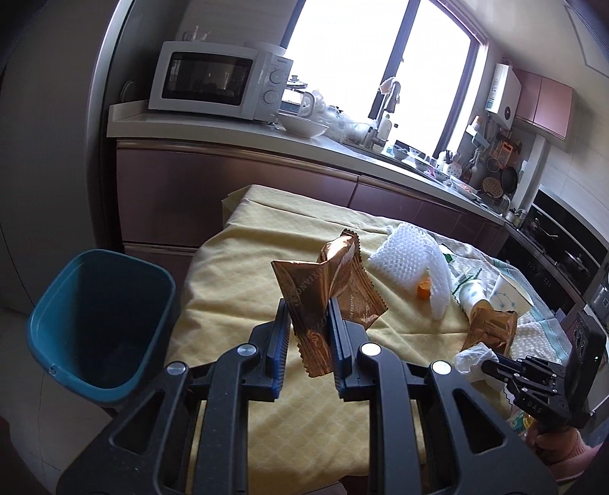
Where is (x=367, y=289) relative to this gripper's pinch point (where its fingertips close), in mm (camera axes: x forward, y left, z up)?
(9, -37, 9)

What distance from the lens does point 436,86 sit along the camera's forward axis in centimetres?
121.7

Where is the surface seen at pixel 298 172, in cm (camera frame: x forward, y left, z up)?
(62.7, 2.2, 20.6)

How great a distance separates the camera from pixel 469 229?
3.612 feet

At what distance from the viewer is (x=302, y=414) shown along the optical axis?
0.134 m

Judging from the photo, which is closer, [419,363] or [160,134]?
[419,363]

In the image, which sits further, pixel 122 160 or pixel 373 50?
pixel 373 50

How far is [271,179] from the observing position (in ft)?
2.021

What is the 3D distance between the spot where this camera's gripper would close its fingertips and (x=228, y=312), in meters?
0.091

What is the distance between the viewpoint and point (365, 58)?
3.312ft

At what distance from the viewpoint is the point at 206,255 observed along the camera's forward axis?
0.245 m

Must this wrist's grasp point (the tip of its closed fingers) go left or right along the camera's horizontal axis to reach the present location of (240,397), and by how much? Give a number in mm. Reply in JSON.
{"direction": "left", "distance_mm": 20}

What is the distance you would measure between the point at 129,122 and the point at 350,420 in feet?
2.233

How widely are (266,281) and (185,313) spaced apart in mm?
91

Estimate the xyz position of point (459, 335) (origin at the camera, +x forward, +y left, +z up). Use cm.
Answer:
(25.1, -20.7, -12.0)

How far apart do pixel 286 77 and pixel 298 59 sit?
1.758ft

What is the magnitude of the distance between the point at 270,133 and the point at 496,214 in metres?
1.603

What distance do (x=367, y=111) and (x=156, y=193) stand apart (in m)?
1.242

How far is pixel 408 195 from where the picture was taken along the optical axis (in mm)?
802

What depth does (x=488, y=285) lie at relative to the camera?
41.4 centimetres

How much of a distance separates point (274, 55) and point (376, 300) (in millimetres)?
787

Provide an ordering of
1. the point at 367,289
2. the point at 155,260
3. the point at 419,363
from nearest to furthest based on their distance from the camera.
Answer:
the point at 367,289 < the point at 419,363 < the point at 155,260

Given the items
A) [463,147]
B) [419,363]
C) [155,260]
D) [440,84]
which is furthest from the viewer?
[463,147]

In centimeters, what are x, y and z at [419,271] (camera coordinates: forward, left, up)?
(30.7, -16.1, -3.5)

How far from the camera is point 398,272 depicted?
0.996 ft

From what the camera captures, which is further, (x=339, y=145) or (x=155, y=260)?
(x=339, y=145)

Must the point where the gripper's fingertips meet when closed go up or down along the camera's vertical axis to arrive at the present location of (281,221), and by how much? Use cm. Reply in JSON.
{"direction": "up", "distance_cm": 7.2}
